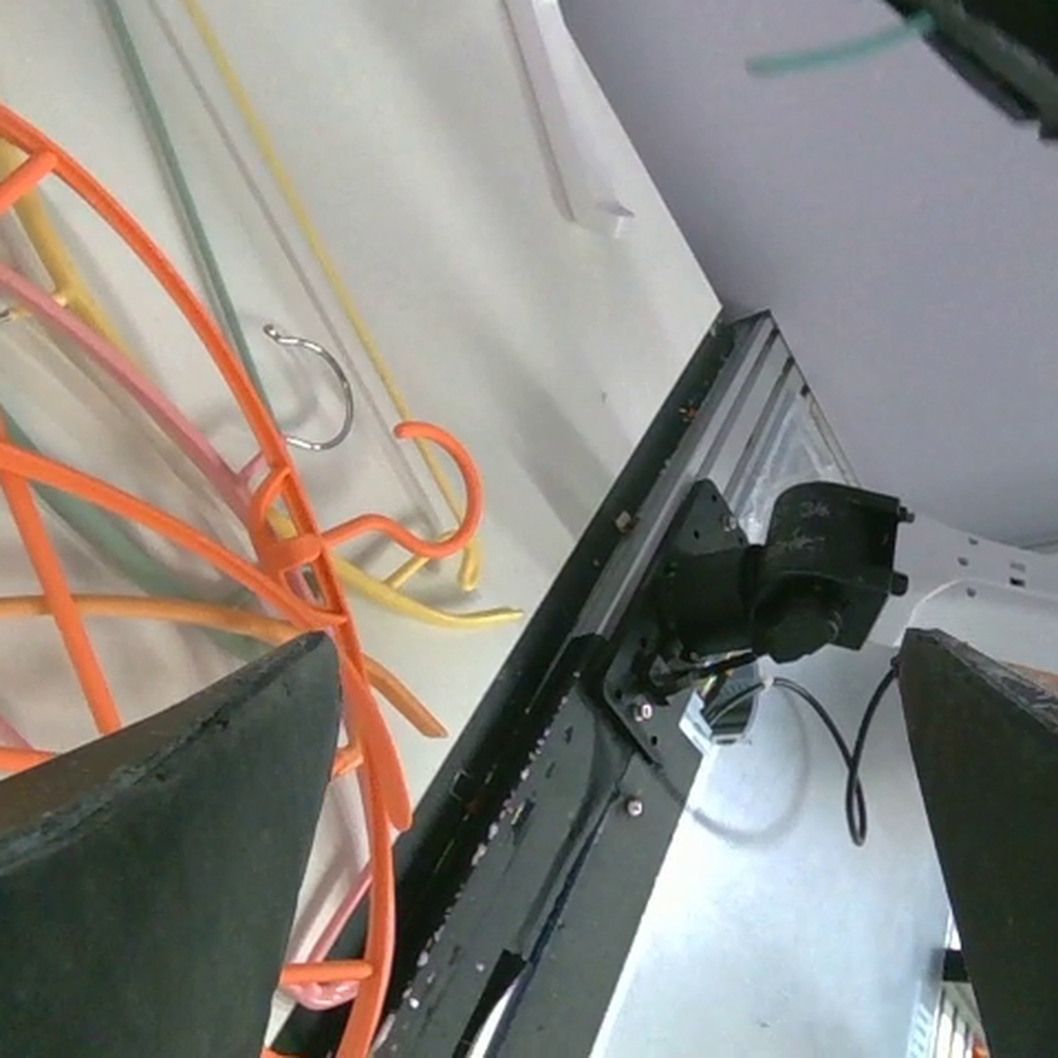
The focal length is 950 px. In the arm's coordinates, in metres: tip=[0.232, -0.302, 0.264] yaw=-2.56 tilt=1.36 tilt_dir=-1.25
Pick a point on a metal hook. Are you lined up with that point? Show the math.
Metal hook: pixel (272, 331)
Where the gripper would land if lowered vertically: (5, 767)
Error right in the picture ≈ 0.059 m
Error up in the picture ≈ 0.183 m
Picture right, in the arm's axes = (cos(yaw), sin(yaw)) = (cos(-2.56), sin(-2.56)) = (-0.836, -0.549)
Picture up, in the arm's axes = (-sin(yaw), cos(yaw)) = (0.549, -0.836)
Move = error right · picture right + error up · picture up = 0.059 · (-0.836, -0.549) + 0.183 · (0.549, -0.836) = (0.051, -0.185) m
Target = tip + move = (0.232, -0.302) + (0.051, -0.185) = (0.283, -0.487) m
Length of the move = √(0.051² + (-0.185)²) = 0.192 m
Lined up (within 0.02 m)? 0.192 ≥ 0.02, so no
